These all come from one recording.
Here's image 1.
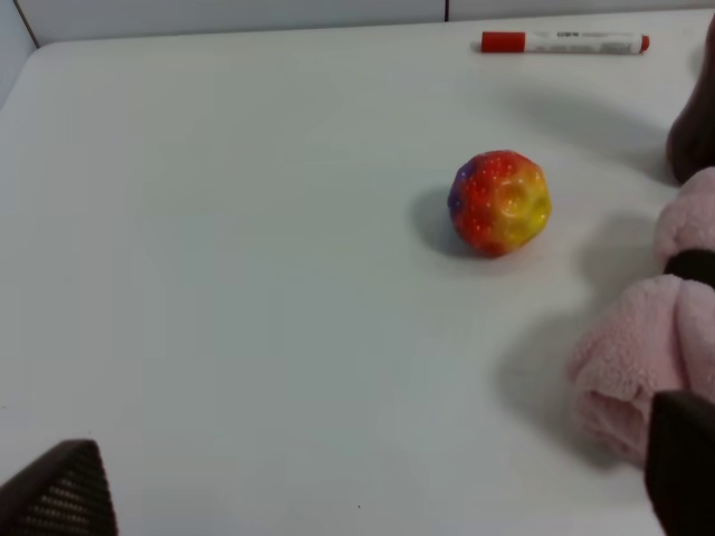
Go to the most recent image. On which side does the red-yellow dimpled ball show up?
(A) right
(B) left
(A) right
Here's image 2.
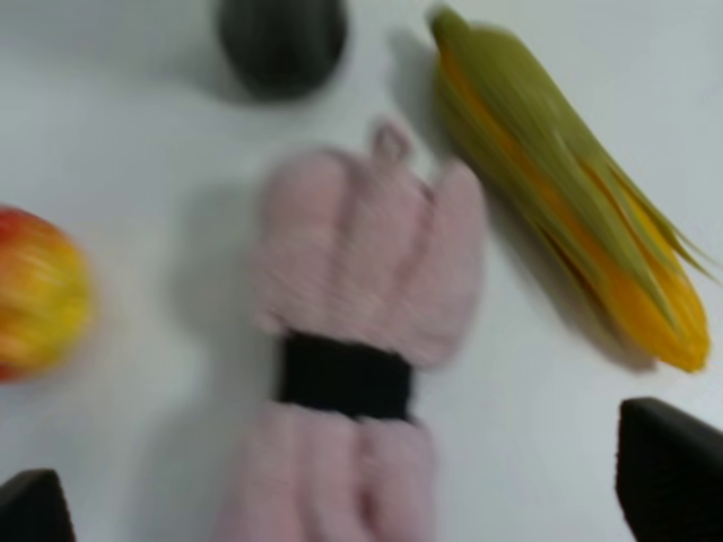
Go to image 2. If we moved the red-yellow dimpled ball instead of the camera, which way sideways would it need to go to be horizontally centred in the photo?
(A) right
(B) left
(A) right
